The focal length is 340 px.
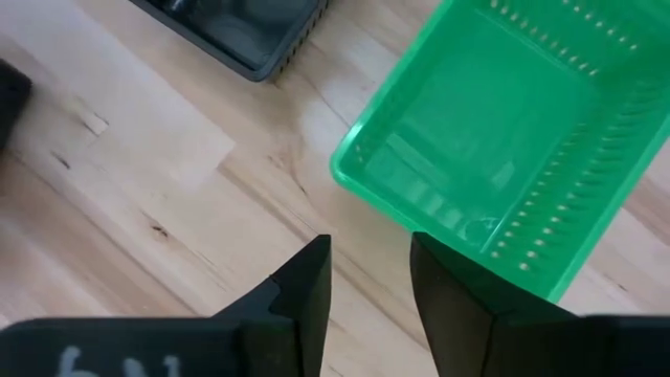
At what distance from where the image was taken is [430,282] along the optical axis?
0.09 metres

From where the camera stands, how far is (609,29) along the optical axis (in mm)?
186

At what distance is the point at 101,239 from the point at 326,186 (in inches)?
6.00

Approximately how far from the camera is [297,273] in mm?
75

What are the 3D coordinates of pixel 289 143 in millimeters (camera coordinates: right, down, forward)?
(-32, -30, 227)

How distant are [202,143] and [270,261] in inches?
3.57

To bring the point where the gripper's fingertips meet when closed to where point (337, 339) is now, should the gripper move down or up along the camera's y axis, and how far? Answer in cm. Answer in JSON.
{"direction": "down", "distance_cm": 7.6}

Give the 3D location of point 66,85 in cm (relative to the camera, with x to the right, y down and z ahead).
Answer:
(-18.9, -7.2, 23.4)

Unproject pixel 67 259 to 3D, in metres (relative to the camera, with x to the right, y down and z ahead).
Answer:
(-0.178, 0.046, 0.221)

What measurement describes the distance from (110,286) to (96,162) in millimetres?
83

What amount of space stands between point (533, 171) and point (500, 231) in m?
0.05

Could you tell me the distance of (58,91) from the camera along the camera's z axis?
0.23 meters

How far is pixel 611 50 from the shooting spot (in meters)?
0.20

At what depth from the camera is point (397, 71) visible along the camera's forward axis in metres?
0.16

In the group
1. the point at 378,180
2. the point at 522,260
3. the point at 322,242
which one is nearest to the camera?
the point at 322,242

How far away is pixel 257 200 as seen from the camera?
0.22 meters

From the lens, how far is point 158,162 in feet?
0.74

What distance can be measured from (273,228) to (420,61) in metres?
0.13

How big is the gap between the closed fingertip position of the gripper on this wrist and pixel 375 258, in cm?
11.3

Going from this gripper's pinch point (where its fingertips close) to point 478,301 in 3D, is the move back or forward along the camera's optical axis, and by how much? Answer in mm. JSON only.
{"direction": "back", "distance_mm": 45}

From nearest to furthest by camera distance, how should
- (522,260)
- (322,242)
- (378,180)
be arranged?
(322,242) → (522,260) → (378,180)

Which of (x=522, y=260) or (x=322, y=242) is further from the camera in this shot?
(x=522, y=260)

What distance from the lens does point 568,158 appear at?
20.2cm

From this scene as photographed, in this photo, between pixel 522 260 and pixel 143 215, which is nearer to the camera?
pixel 522 260

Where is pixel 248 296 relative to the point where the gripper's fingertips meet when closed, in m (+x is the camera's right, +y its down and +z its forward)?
(-0.028, 0.002, -0.044)

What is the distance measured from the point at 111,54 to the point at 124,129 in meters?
0.06

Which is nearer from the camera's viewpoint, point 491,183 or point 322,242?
point 322,242
